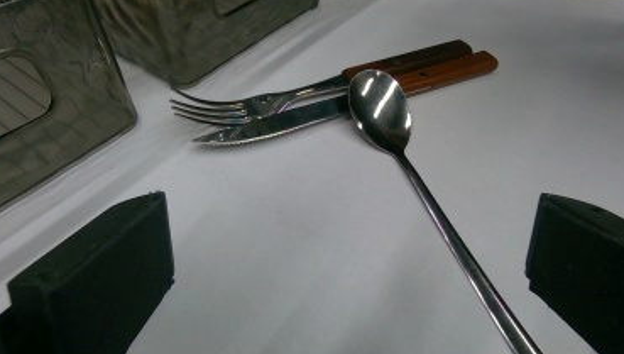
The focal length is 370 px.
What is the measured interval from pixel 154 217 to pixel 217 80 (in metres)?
0.17

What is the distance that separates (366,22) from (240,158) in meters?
0.17

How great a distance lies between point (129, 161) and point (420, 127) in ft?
0.52

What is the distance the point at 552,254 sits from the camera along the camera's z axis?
0.08 meters

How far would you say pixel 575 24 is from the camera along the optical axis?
306 mm

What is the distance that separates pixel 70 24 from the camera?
149 millimetres

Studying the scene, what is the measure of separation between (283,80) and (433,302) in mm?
157

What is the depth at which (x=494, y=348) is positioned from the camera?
5.45 inches

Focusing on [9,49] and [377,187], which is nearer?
[9,49]

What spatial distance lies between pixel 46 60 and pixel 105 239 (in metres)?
0.12

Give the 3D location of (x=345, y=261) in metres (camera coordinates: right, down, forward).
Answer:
(0.015, 0.037, 0.158)

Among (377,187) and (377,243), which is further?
(377,187)

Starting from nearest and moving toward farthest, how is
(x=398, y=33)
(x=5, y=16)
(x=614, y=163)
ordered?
(x=5, y=16) → (x=614, y=163) → (x=398, y=33)

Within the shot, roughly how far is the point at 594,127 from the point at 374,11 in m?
0.18

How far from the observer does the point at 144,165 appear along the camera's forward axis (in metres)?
0.18

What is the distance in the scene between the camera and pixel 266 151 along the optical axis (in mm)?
195

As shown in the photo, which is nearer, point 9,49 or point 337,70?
point 9,49

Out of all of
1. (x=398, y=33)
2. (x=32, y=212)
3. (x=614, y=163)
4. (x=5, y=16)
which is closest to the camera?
(x=5, y=16)

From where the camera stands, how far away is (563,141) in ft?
0.70

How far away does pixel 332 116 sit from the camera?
0.686 feet

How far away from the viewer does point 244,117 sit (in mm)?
206

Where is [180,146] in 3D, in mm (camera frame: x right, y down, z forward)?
(-69, -16, 194)

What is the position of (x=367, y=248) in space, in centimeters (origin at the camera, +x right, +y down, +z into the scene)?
(2.5, 3.2, 16.3)
